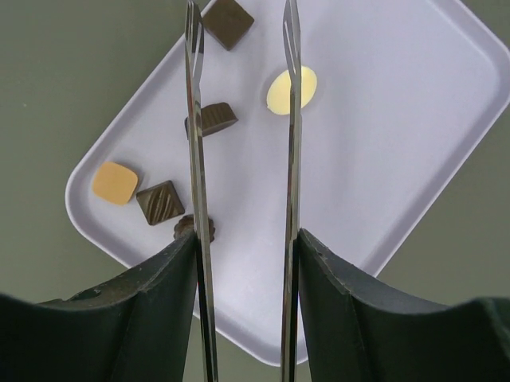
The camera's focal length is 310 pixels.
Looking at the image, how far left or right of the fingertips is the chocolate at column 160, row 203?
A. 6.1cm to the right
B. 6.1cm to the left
B. 6.1cm to the left

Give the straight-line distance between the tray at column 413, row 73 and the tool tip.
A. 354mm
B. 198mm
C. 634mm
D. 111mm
B. 198mm

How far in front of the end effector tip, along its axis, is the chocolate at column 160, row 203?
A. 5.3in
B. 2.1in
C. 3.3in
B. 2.1in

